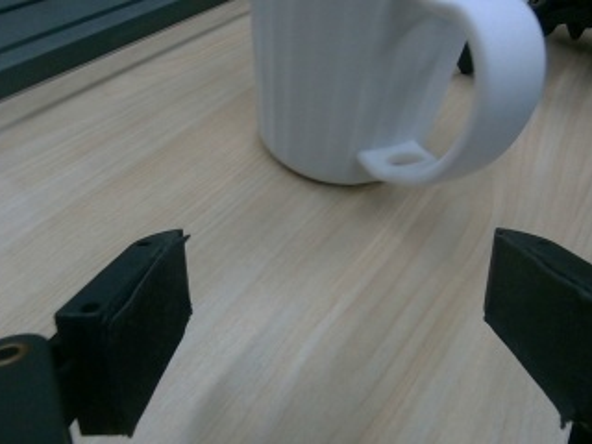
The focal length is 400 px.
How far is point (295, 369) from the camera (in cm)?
13.3
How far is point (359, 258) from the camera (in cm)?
16.2
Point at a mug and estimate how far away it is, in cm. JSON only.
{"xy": [332, 84], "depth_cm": 14.7}
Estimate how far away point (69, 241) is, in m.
0.15
